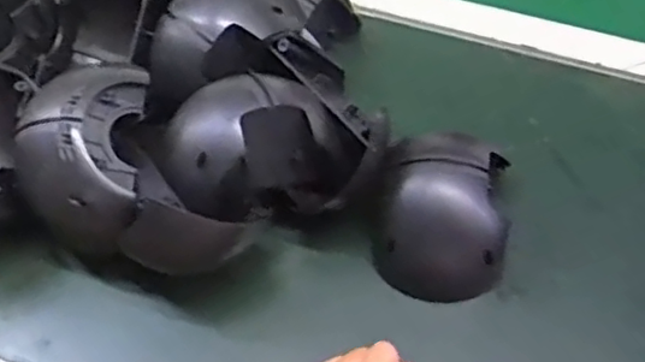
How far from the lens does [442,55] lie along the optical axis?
629 mm

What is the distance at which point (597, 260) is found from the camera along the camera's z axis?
0.52m

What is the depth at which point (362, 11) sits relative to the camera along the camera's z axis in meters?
0.68

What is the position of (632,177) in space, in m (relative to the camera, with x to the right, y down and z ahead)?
(0.238, -0.003, 0.562)

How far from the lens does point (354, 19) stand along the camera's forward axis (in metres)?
0.65

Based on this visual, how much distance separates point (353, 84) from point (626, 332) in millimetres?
297

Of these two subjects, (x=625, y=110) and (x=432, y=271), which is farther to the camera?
(x=625, y=110)

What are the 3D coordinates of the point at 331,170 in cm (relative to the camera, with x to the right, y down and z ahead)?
(0.6, -0.7, 49.8)

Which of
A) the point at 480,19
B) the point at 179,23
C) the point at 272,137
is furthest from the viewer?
the point at 480,19

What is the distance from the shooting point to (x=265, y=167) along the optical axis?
0.50m

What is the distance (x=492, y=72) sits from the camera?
61.3 centimetres

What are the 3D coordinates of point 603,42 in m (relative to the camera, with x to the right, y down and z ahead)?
(0.242, -0.119, 0.632)

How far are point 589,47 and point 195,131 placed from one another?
357mm

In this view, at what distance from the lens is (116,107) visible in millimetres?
496

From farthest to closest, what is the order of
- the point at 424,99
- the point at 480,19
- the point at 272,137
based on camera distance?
the point at 480,19 > the point at 424,99 > the point at 272,137

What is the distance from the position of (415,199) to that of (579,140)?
0.17 metres

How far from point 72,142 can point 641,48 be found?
462 millimetres

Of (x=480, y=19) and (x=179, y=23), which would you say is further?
(x=480, y=19)

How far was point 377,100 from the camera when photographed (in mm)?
627

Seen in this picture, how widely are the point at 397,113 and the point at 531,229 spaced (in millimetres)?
149

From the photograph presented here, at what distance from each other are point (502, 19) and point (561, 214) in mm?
209

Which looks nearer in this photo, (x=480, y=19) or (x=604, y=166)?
(x=604, y=166)

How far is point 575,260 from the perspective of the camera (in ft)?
1.72
